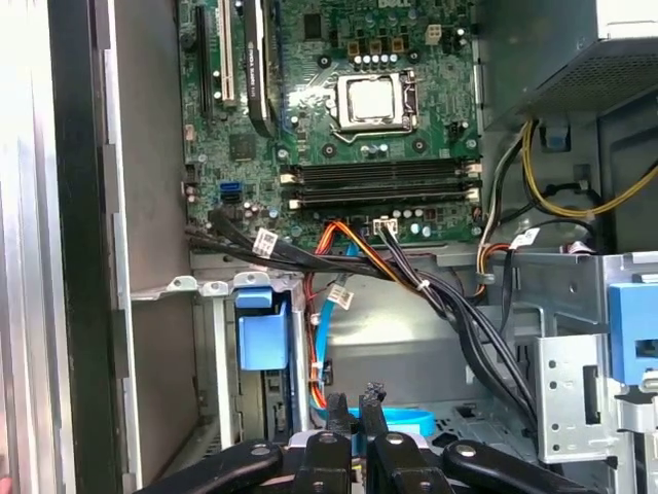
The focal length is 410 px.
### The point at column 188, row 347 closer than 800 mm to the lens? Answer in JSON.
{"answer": true}

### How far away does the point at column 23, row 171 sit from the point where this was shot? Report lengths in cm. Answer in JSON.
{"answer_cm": 35.4}

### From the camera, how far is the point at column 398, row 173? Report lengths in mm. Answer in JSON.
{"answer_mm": 331}

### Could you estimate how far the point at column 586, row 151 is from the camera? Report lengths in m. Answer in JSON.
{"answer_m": 0.348}

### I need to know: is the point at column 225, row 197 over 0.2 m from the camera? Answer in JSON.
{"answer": true}

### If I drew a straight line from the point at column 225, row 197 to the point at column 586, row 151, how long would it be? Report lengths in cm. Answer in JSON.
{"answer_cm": 31.0}

